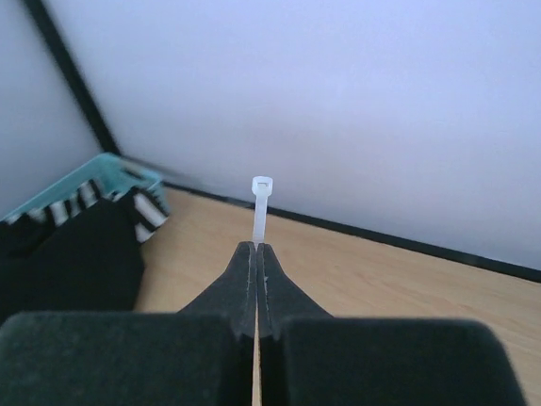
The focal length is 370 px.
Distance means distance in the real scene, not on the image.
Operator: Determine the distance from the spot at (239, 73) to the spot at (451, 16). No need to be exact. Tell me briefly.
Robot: It comes to 29 cm.
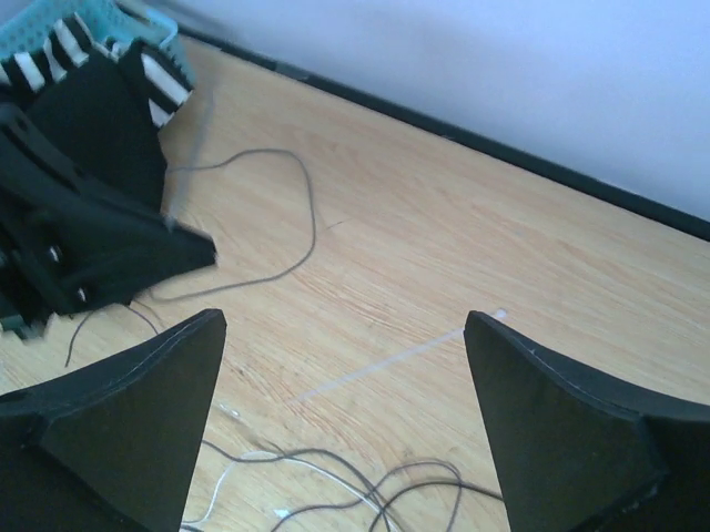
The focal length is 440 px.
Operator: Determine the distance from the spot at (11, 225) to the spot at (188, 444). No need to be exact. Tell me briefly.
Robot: It comes to 15 cm.
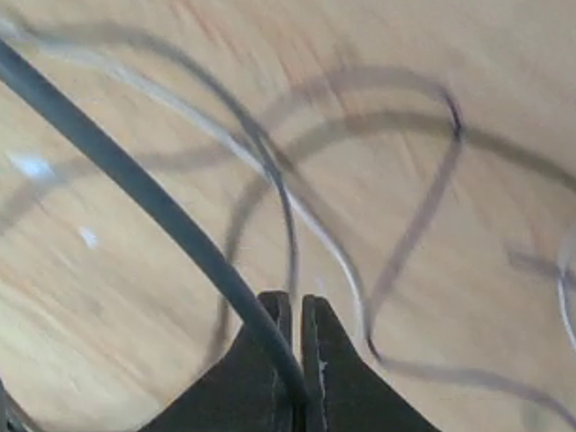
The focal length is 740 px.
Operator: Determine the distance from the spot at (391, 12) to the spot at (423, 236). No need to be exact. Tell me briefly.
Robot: It comes to 9 cm.
